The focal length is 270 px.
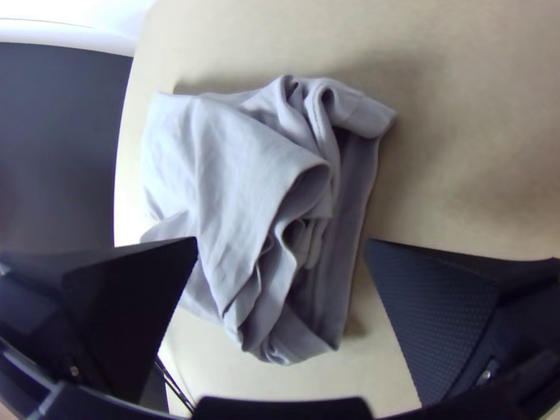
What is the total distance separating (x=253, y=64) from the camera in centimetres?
20.9

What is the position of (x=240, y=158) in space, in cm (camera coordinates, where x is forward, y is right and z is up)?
(13.9, -2.1, 2.7)

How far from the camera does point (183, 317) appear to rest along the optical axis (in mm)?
354

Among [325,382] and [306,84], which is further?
[325,382]

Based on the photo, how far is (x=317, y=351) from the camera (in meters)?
0.161

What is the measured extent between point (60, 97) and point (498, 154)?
1678mm

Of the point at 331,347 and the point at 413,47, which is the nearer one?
the point at 413,47

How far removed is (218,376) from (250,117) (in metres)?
0.337

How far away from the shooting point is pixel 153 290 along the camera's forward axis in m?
0.076

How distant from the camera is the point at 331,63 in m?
0.157

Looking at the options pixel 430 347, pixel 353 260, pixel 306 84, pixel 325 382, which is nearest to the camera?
pixel 430 347

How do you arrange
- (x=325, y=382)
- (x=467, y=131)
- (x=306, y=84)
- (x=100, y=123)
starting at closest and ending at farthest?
(x=467, y=131), (x=306, y=84), (x=325, y=382), (x=100, y=123)

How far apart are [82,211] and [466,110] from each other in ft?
5.407

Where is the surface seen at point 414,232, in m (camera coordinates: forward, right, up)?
(0.134, 0.074, -0.014)

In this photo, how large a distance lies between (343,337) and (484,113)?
16.6 cm

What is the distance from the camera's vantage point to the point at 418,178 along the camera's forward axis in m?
0.130

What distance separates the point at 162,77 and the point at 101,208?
1286mm

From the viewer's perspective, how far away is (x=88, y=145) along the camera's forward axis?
1.169m

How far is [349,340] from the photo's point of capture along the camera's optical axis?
0.553ft

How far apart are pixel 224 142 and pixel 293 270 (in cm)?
8.1

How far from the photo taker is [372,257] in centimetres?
10.5

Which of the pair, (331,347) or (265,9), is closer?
(331,347)

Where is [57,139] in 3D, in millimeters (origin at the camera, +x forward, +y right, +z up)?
(1037, -1207, 333)
